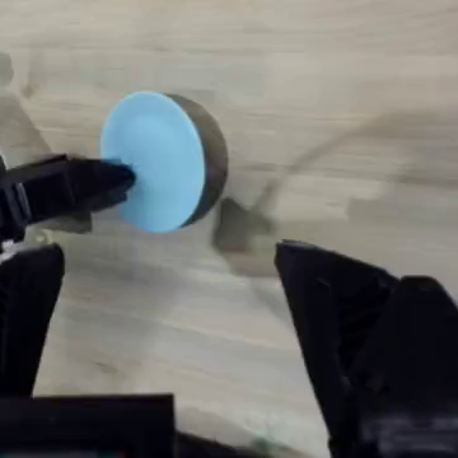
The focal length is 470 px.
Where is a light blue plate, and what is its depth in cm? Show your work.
Pixel: (171, 199)
Edges: (133, 94), (177, 228)
Apparent size = √((177 − 133)² + (228 − 94)²) = 141 px
True size ≈ 11.5 cm
Distance from the camera = focal length × true size ÷ apparent size = 470 × 11.5 ÷ 141 = 38.3 cm
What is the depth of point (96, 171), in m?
0.363
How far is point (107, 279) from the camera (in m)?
0.431
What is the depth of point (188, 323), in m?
0.410
